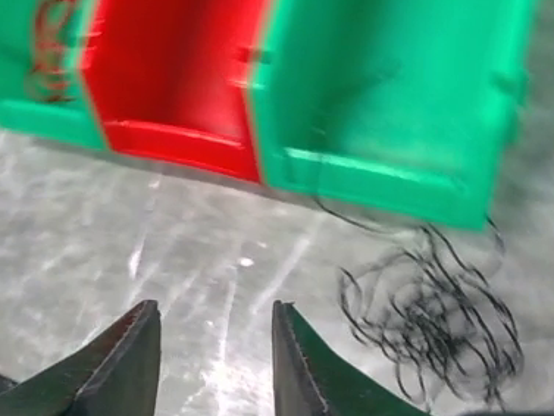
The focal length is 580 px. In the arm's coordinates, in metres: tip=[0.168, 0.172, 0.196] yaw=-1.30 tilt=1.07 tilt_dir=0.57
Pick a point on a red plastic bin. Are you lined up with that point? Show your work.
Red plastic bin: at (175, 25)
Where the gripper would land if lowered straight down: (399, 314)
Offset right in the image ≈ -0.143 m
Offset up in the image ≈ 0.198 m
Image right, in the arm's axes = (cos(yaw), sin(yaw)) = (cos(-1.30), sin(-1.30)) = (0.267, -0.964)
Image up, in the arm's axes = (-sin(yaw), cos(yaw)) = (0.964, 0.267)
Move = offset right * image right + offset up * image up = -0.143 * (0.267, -0.964) + 0.198 * (0.964, 0.267) = (0.153, 0.191) m
New position = tip + move = (0.168, 0.172) + (0.153, 0.191) = (0.321, 0.363) m
Distance to move = sqrt(0.153^2 + 0.191^2) = 0.245 m
Lined up (within 0.02 m)? 0.245 >= 0.02, so no
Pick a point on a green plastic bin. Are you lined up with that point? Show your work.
Green plastic bin: at (388, 87)
Where the gripper would land if lowered straight down: (399, 314)
Offset right in the image ≈ -0.002 m
Offset up in the image ≈ 0.130 m
Image right, in the arm's axes = (cos(yaw), sin(yaw)) = (cos(-1.30), sin(-1.30)) = (0.267, -0.964)
Image up, in the arm's axes = (-sin(yaw), cos(yaw)) = (0.964, 0.267)
Move = offset right * image right + offset up * image up = -0.002 * (0.267, -0.964) + 0.130 * (0.964, 0.267) = (0.125, 0.037) m
New position = tip + move = (0.168, 0.172) + (0.125, 0.037) = (0.293, 0.209) m
Distance to move = sqrt(0.125^2 + 0.037^2) = 0.130 m
Lined up (within 0.02 m)? 0.130 >= 0.02, so no
